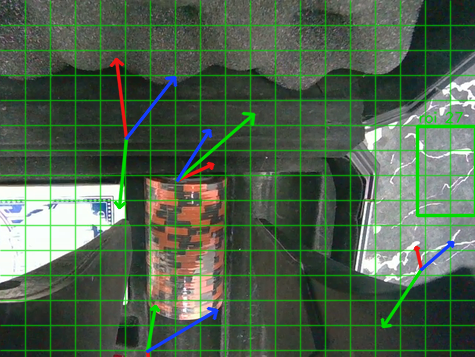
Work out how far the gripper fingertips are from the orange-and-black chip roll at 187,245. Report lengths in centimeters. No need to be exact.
That's about 1 centimeter.
